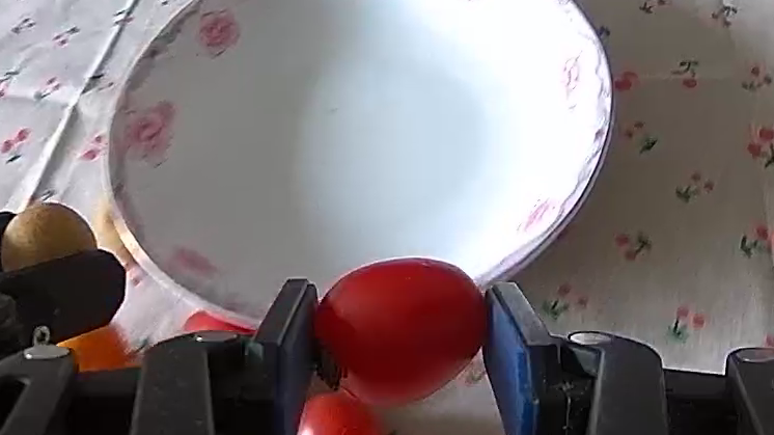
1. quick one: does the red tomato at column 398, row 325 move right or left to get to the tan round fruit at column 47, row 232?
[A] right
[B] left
B
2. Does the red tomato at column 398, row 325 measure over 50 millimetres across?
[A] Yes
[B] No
B
